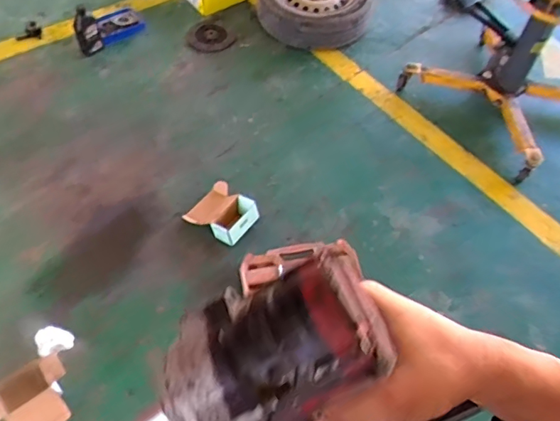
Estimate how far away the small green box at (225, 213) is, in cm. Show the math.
Edges: (201, 199), (248, 230)
Physical size ≈ 20.3 cm
Apparent size = √((248 - 201)² + (230 - 199)²) = 56 px
Focal length ≈ 480 px
Distance = focal length × physical size / apparent size = 480 × 20.3 / 56 = 174.0 cm
